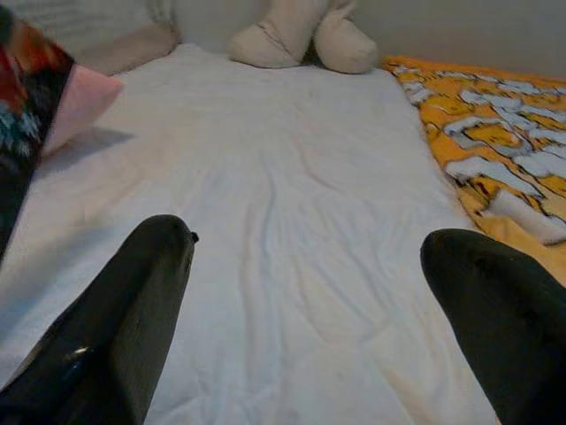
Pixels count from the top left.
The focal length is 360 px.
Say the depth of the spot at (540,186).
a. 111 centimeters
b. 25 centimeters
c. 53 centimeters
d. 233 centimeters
c. 53 centimeters

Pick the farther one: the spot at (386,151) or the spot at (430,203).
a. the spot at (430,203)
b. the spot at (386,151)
b. the spot at (386,151)

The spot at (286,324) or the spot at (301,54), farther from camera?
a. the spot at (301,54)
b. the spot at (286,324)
a. the spot at (301,54)

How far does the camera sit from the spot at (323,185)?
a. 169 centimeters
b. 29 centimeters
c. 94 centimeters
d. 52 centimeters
d. 52 centimeters

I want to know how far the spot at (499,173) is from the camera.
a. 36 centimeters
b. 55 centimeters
b. 55 centimeters

